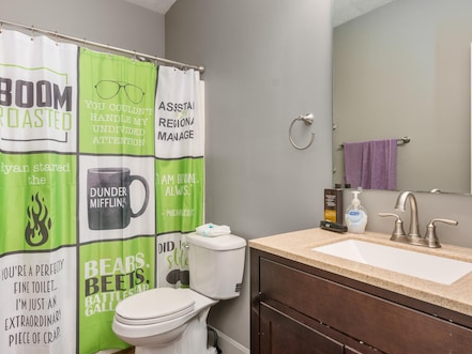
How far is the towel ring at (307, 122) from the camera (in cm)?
151.8
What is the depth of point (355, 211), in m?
1.267
